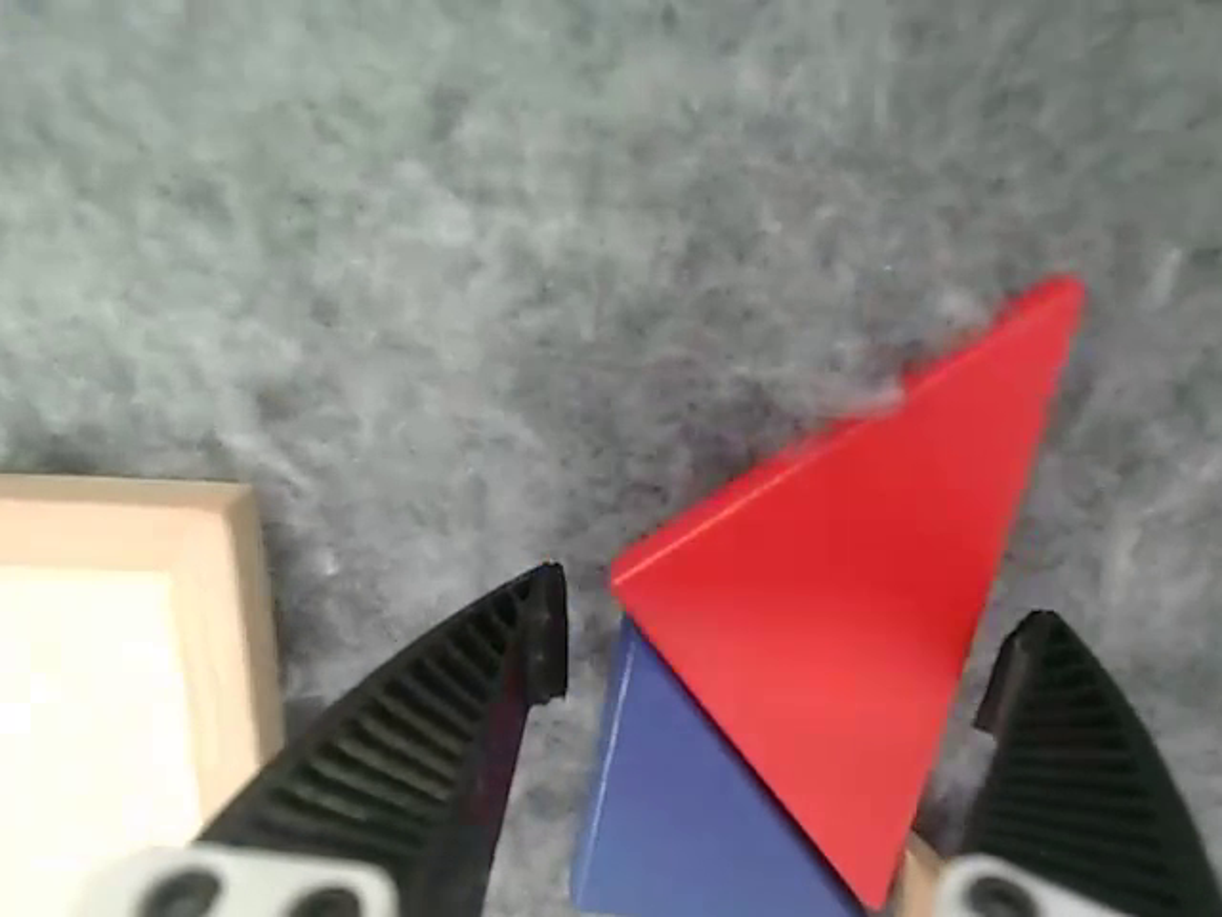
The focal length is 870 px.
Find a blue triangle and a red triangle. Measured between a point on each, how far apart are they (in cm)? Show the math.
Blue triangle: pixel (684, 835), depth ≈ 13.6 cm
Red triangle: pixel (812, 600), depth ≈ 12.4 cm
Gap across the image ≈ 4.2 cm
Depth gap = 13.6 − 12.4 = 1.2 cm
Distance = √(gap across the image² + depth gap²) = √(4.2² + 1.2²) = 4.4 cm
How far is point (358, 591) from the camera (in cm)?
13.7
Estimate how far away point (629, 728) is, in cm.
13.2
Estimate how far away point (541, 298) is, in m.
0.12
